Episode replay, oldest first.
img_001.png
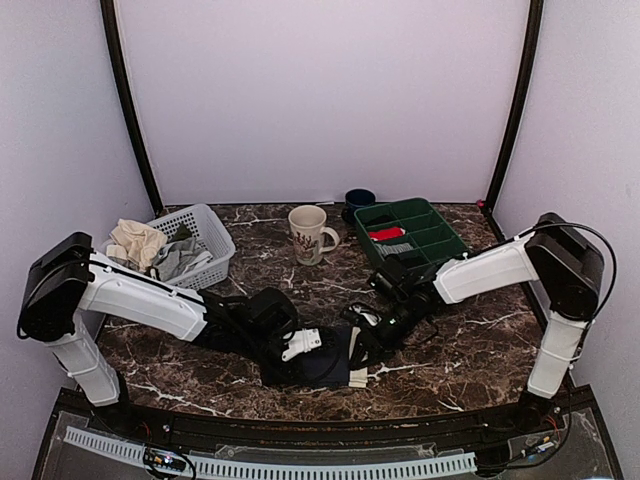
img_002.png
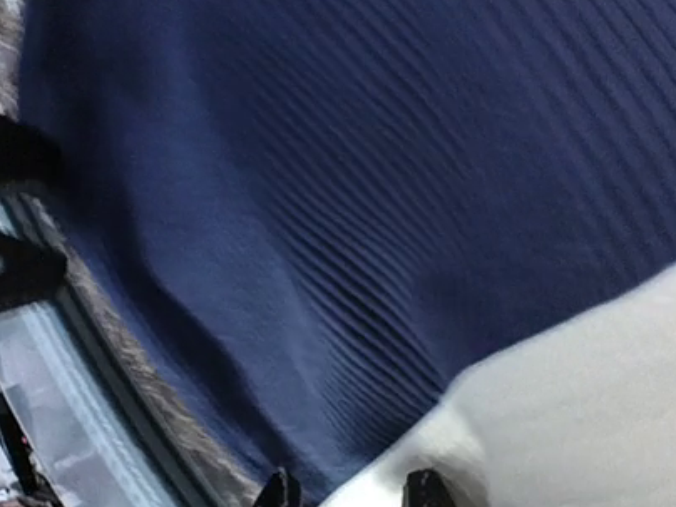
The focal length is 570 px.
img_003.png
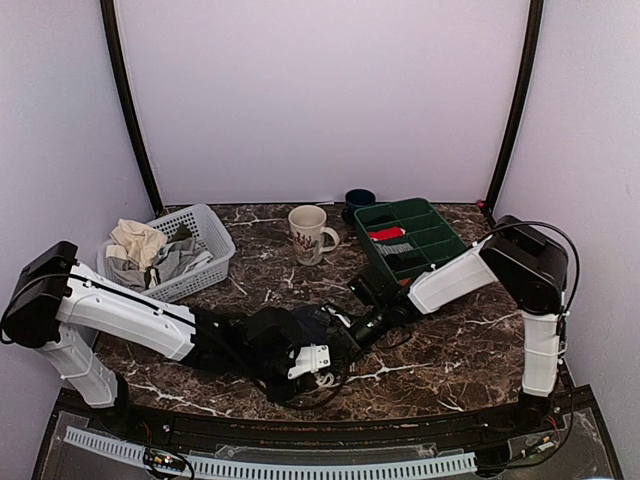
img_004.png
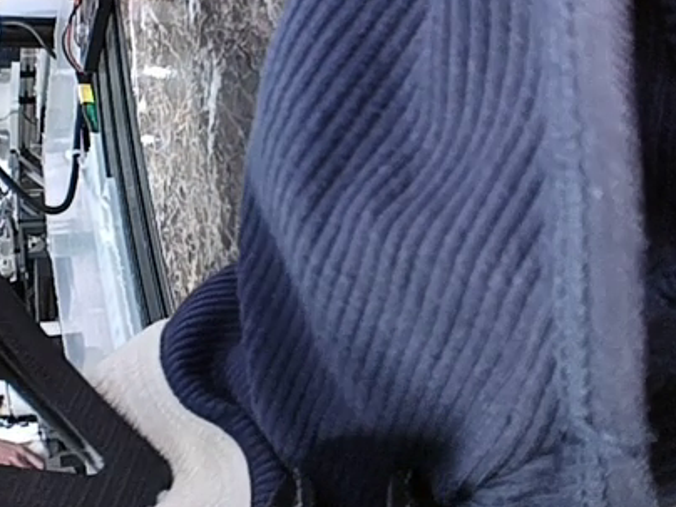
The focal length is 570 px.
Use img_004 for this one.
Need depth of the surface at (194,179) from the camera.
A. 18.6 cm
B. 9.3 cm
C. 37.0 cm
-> A.
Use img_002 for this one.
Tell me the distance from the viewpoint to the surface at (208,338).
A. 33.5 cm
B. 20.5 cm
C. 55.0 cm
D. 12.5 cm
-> D.
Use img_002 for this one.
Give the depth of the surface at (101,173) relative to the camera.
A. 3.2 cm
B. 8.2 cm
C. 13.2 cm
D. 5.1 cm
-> C.
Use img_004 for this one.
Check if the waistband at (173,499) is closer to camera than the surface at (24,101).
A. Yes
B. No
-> A.
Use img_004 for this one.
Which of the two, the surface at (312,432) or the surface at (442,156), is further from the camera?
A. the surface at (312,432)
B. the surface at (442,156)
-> A.
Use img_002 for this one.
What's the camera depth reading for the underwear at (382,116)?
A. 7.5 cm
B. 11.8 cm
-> A.
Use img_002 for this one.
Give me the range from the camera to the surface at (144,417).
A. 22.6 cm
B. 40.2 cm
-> A.
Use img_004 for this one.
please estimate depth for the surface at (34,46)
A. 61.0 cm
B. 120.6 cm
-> A.
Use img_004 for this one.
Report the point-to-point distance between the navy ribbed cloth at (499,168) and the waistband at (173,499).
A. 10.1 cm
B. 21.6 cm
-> A.
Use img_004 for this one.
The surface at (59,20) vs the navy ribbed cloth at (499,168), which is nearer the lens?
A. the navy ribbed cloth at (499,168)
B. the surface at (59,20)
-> A.
